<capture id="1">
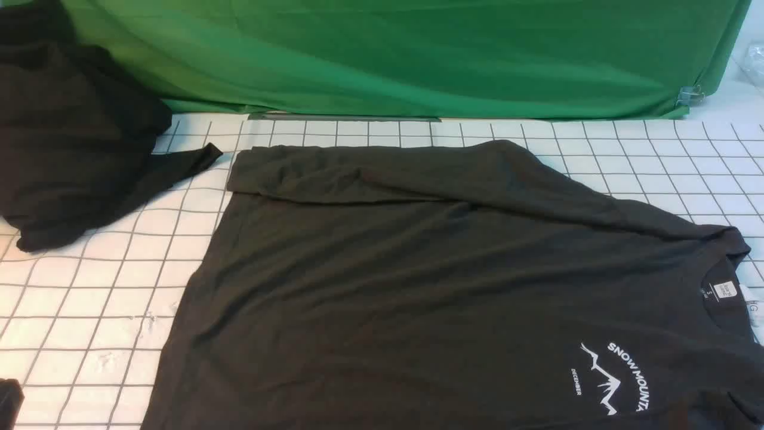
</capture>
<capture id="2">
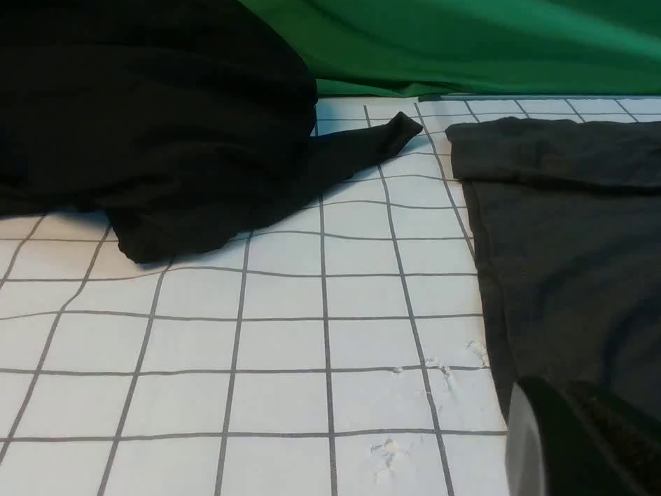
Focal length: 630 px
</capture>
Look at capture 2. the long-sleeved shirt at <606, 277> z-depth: 15.1 in.
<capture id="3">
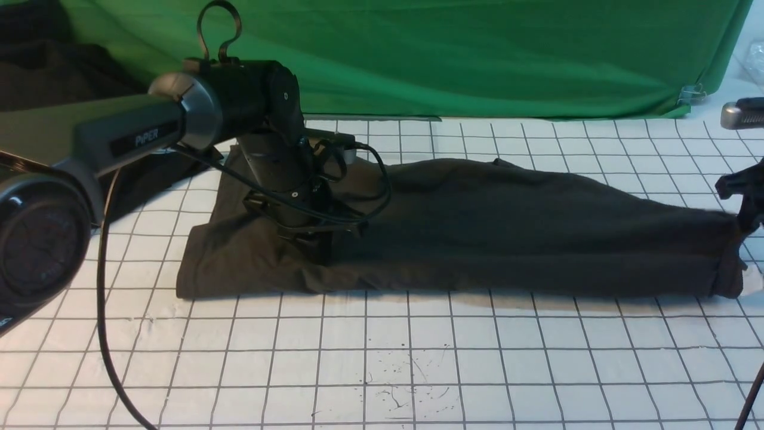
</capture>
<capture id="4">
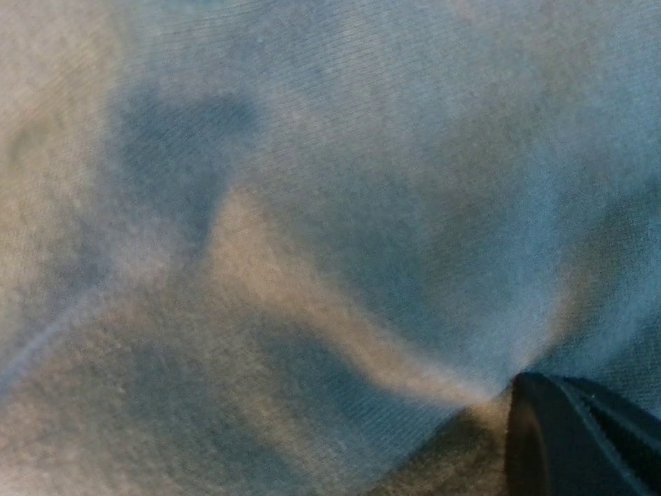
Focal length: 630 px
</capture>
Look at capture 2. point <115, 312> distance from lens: 14.0 in.
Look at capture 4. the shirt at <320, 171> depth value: 4.0 in.
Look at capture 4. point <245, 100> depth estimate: 3.8 in.
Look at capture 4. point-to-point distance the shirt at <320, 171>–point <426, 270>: 0.9 in.
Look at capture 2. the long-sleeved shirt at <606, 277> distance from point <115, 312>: 11.3 in.
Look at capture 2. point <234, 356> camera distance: 12.8 in.
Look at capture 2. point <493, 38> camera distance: 24.1 in.
